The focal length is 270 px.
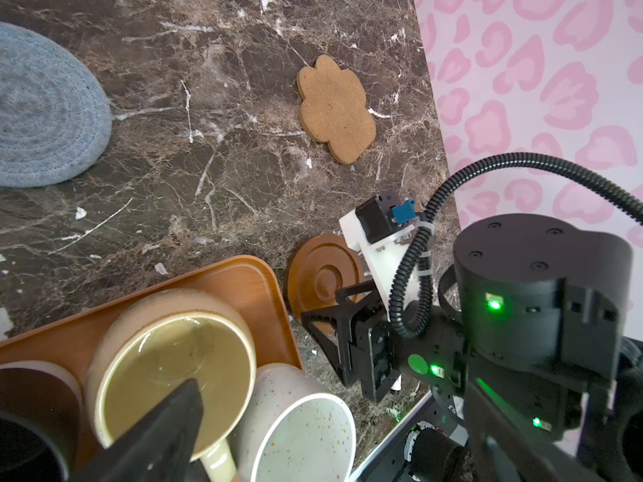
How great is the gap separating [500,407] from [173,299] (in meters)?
0.183

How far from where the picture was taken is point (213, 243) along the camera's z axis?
26.5 centimetres

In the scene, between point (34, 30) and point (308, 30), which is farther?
point (308, 30)

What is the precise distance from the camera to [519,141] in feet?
1.503

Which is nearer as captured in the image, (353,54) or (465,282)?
(465,282)

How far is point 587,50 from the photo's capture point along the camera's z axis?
0.365 meters

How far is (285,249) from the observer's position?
0.307m

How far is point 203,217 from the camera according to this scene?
0.857ft

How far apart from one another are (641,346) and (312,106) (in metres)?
0.334

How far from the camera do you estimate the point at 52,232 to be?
207 millimetres

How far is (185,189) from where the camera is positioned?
9.99 inches

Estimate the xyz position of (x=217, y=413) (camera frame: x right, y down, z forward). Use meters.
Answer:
(-0.073, 0.113, 0.193)

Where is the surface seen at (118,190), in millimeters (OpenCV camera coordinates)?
(-167, -39, 229)

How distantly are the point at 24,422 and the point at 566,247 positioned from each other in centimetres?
25.5

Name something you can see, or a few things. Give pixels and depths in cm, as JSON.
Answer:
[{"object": "light blue crocheted coaster", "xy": [25, 112], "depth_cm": 19.8}]

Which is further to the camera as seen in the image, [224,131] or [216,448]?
[224,131]

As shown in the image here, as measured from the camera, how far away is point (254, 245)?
0.942ft

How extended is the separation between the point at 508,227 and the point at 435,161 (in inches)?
14.14
